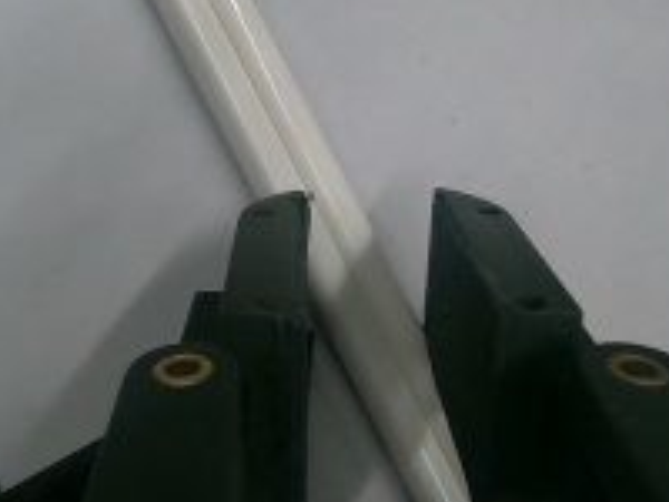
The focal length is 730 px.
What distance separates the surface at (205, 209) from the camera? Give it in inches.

About 4.5 inches

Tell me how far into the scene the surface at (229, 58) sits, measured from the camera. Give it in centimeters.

About 12.1 centimeters

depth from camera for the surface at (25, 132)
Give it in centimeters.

About 11.4 centimeters

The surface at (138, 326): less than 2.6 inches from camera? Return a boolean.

False

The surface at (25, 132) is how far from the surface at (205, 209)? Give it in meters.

About 0.032 meters

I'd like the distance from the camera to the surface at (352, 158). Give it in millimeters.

About 122 millimeters

